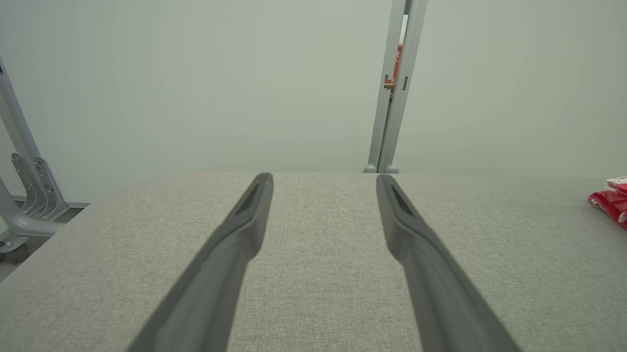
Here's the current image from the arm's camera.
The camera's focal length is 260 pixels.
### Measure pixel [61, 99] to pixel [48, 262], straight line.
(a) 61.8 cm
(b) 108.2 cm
(a) 61.8 cm

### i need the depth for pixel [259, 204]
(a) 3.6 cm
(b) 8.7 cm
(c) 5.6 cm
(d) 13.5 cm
(b) 8.7 cm

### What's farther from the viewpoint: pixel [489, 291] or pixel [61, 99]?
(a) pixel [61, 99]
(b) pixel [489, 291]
(a) pixel [61, 99]

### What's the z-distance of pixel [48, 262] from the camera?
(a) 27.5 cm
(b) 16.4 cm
(a) 27.5 cm

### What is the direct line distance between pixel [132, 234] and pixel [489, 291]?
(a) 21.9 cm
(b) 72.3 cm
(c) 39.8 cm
(c) 39.8 cm

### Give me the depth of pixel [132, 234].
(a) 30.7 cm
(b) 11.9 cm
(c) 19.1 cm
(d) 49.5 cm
(a) 30.7 cm

